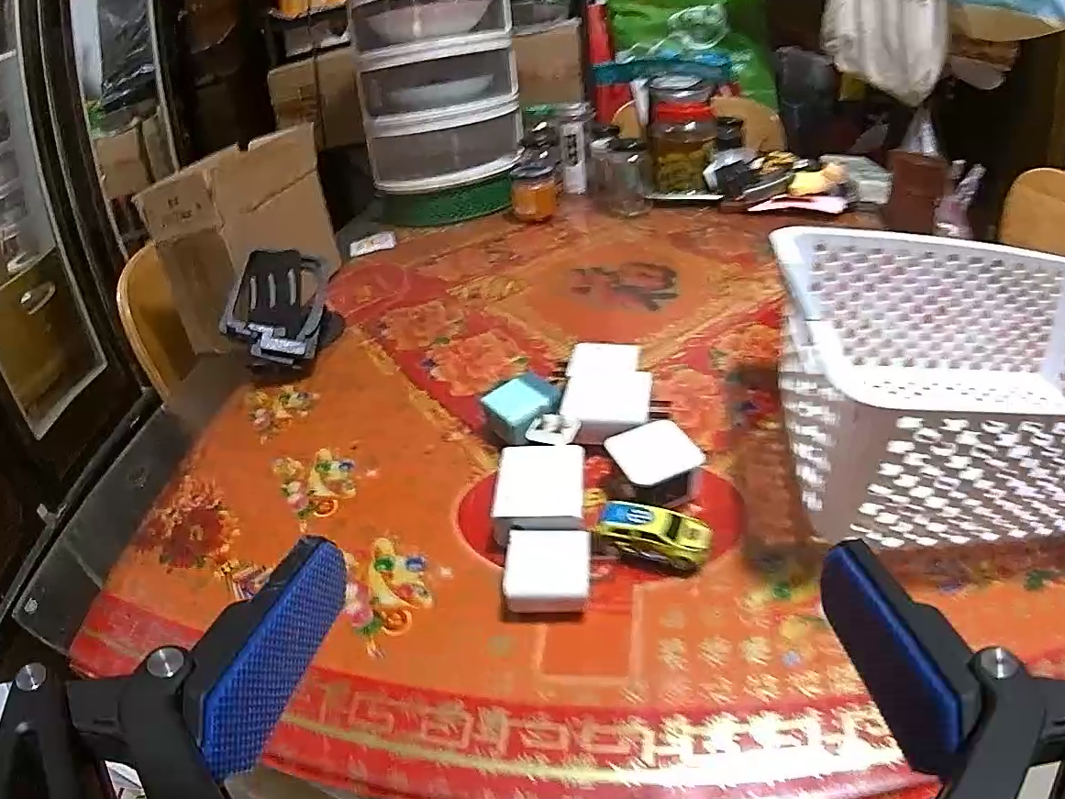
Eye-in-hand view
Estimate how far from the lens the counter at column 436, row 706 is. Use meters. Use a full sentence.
Looking through the camera, the counter at column 436, row 706 is about 0.241 m away.
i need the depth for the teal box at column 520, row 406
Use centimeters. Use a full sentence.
The teal box at column 520, row 406 is at a depth of 38.8 cm.
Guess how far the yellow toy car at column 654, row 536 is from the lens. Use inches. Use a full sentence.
The estimated depth of the yellow toy car at column 654, row 536 from the camera is 11.6 in.
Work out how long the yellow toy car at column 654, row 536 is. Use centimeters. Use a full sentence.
The longest visible dimension of the yellow toy car at column 654, row 536 is 6.5 cm.
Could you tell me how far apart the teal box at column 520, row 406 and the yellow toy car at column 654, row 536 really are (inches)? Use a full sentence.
The yellow toy car at column 654, row 536 lies at a distance from the teal box at column 520, row 406 of about 5.5 in.
